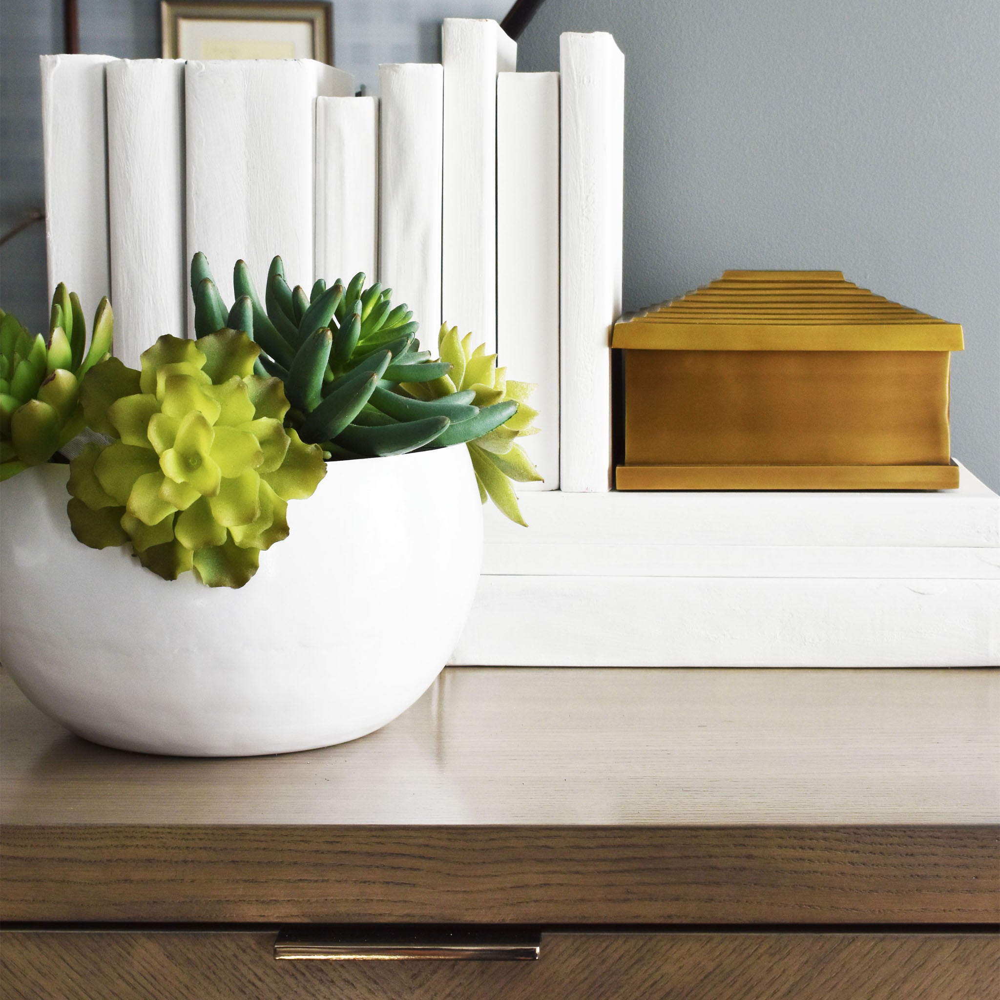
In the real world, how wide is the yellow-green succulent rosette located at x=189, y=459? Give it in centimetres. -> About 10.0 cm, judging by the image.
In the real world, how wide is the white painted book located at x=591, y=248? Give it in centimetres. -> About 2.9 cm, judging by the image.
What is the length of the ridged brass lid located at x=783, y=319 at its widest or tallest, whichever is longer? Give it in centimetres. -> around 17.6 cm
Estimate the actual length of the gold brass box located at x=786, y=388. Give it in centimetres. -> I'd guess 16.7 cm.
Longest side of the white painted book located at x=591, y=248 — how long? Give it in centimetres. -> 24.2 cm end to end.
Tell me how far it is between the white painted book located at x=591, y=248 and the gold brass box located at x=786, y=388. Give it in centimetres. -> Somewhere around 12.6 cm.
